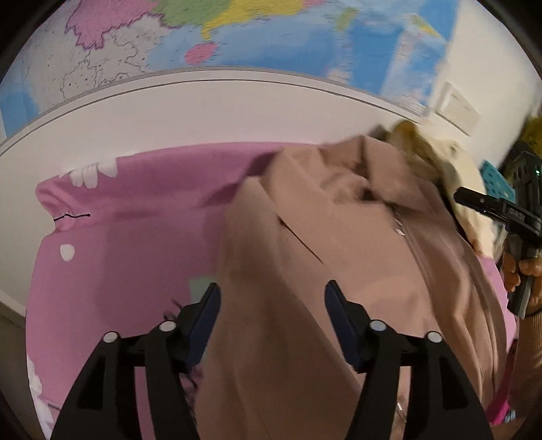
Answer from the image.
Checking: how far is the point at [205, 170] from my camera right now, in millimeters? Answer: 290
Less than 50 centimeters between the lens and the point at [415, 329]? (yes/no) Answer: yes
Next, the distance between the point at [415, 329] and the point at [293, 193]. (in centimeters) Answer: 25.4
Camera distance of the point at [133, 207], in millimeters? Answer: 286
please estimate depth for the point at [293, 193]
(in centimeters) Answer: 27.8
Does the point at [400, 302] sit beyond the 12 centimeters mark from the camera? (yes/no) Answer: yes
